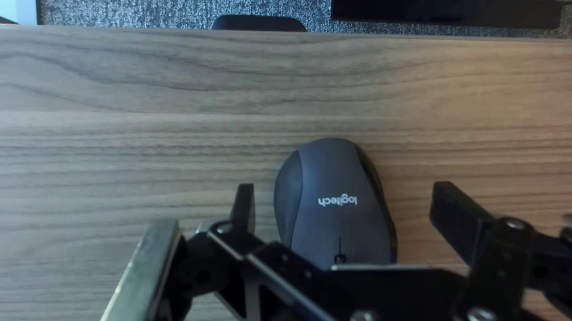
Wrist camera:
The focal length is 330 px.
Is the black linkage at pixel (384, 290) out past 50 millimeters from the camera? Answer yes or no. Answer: Yes
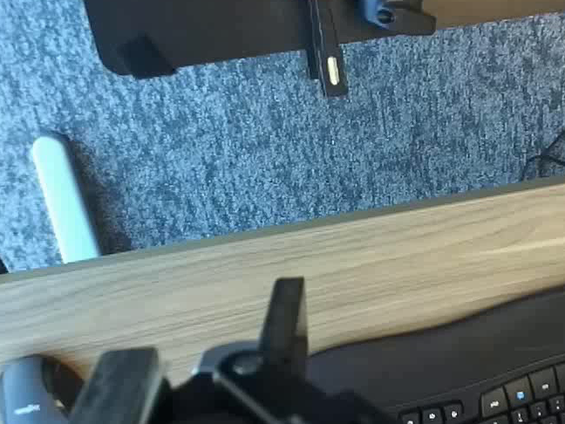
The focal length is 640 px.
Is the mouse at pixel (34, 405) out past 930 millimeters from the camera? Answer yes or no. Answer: No
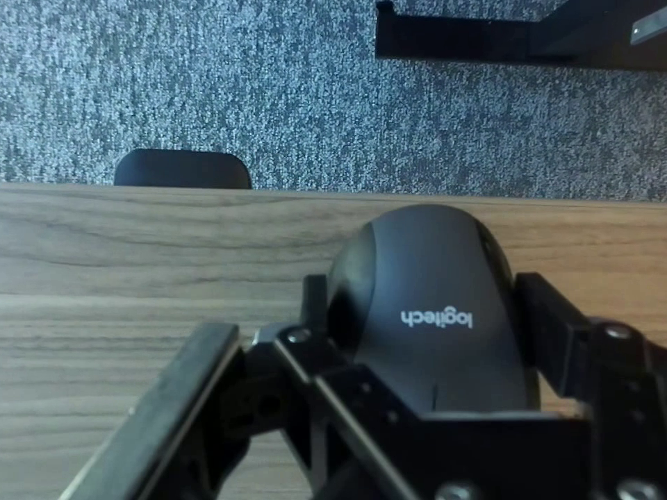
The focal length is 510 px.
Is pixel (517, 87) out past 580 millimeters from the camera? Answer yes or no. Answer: Yes
